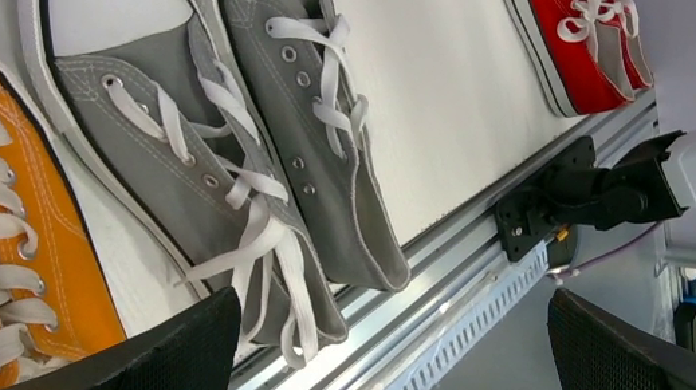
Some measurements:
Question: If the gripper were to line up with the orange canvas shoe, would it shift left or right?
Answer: left

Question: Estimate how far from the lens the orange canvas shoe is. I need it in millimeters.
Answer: 216 mm

